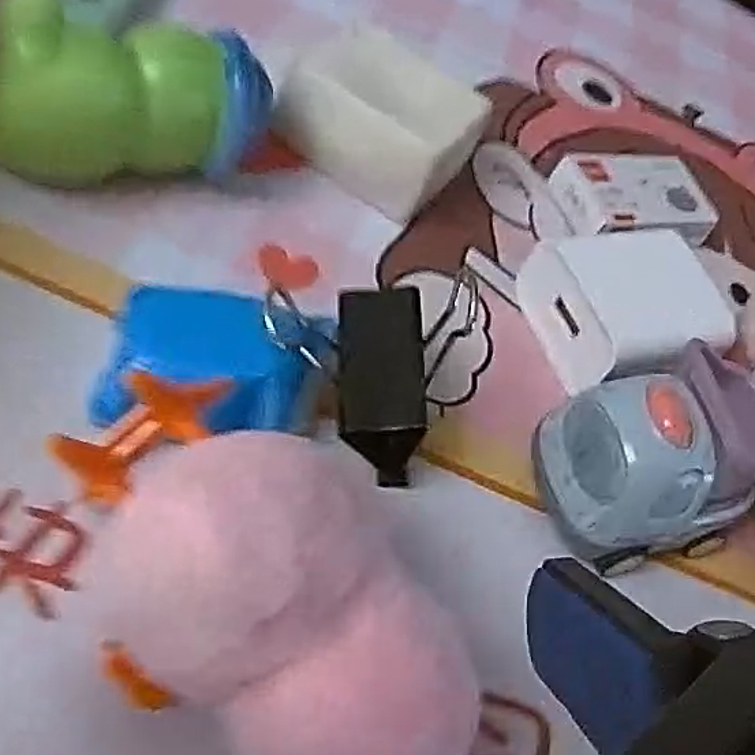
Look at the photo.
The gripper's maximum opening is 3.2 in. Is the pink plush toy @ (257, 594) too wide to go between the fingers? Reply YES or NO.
NO
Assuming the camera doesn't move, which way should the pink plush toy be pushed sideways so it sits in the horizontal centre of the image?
Right
